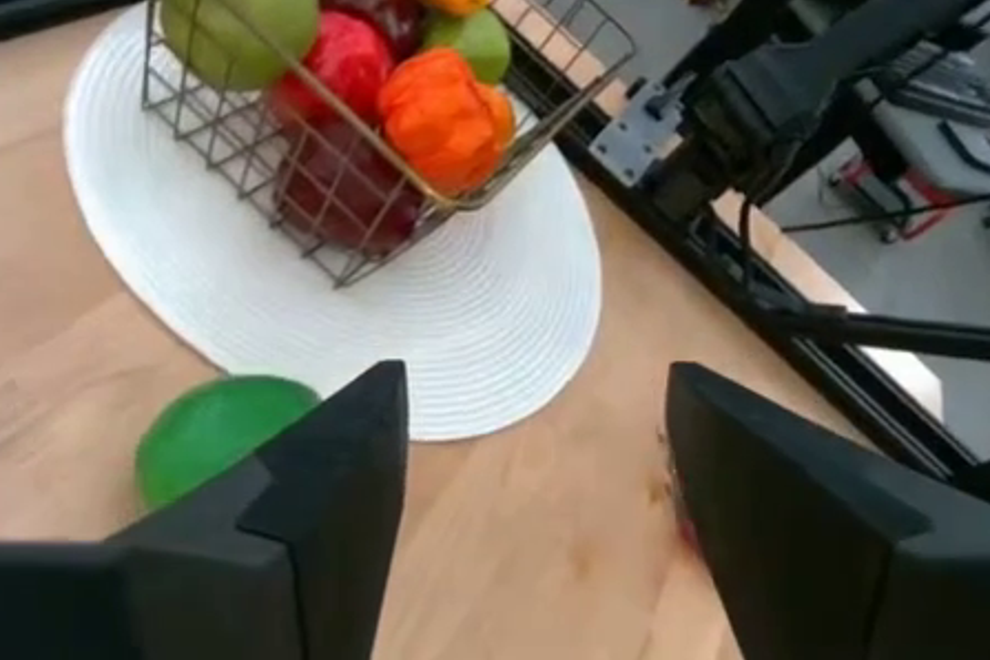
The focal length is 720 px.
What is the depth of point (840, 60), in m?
0.52
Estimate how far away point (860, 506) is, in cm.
6.2
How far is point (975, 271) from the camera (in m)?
3.33
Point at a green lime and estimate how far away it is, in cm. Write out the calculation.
Position in the image: (233, 410)
Opposite edges: (138, 476), (283, 379)
Span in the image = sqrt((283 - 138)^2 + (476 - 379)^2) = 174 px
True span ≈ 6.6 cm
Distance = focal length * true span / span in the image = 720 * 6.6 / 174 = 27.3 cm
